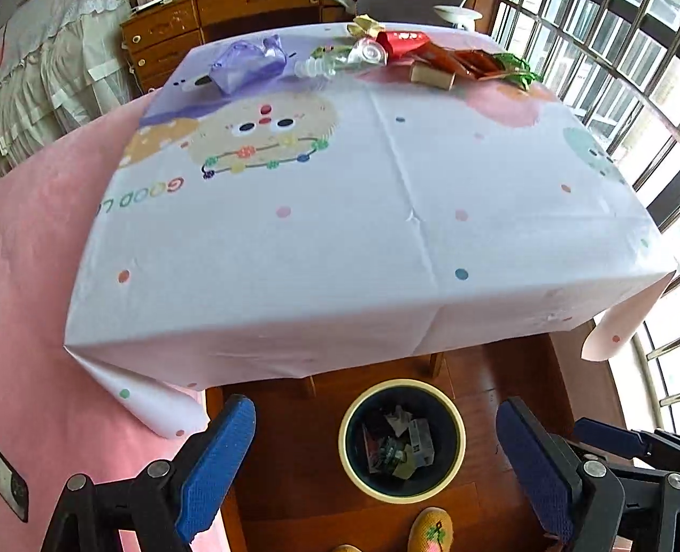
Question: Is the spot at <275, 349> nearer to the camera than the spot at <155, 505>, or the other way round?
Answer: the spot at <155, 505>

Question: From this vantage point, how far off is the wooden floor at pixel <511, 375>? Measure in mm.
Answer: approximately 917 millimeters

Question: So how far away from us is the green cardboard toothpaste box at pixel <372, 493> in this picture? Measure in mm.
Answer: not in view

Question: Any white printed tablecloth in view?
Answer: yes

